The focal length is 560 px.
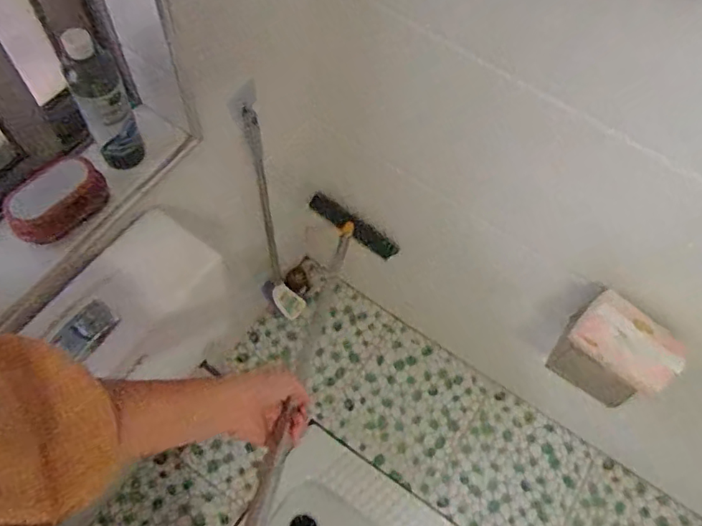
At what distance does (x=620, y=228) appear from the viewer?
4.251ft

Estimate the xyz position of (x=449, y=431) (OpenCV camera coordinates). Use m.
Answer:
(0.247, 0.421, 1.395)

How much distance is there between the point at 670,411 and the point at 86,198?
134.0cm

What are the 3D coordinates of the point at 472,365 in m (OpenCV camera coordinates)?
(0.321, 0.269, 1.467)

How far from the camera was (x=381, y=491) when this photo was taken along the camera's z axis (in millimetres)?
1323

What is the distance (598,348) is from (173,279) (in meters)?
0.632

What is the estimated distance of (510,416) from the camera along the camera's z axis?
4.643 feet

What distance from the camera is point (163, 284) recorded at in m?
0.681

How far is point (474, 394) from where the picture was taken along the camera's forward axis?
143.5cm

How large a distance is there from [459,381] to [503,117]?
0.679 m

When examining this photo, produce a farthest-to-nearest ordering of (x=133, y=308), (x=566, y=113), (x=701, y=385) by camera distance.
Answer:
(x=701, y=385) → (x=566, y=113) → (x=133, y=308)

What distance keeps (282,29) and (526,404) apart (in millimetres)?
1076

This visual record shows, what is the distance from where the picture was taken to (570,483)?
1354 mm

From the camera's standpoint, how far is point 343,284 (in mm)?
1492

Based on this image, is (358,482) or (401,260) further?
(401,260)

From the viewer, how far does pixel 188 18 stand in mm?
752

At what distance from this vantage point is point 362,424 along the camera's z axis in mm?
1395

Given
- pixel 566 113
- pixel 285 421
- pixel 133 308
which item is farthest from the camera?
pixel 566 113

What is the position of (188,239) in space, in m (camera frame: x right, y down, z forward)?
(-0.207, -0.030, 0.709)

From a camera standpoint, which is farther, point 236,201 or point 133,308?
point 236,201

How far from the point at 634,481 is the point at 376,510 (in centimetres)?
63.8

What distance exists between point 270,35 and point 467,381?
0.981 metres
